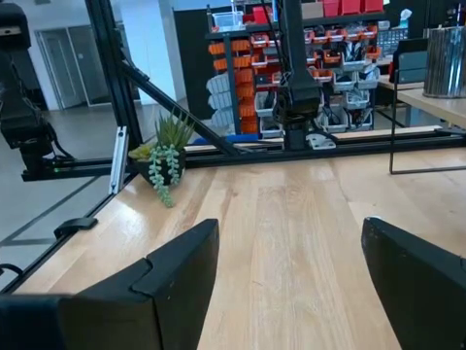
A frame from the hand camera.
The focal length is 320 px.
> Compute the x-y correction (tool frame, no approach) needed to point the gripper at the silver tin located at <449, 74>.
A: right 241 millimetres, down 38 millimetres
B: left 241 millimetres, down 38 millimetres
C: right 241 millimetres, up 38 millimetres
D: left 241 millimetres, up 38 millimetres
C
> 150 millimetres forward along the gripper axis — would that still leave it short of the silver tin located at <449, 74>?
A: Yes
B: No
A
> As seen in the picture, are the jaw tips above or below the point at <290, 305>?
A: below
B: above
B
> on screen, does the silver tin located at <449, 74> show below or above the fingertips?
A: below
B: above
B
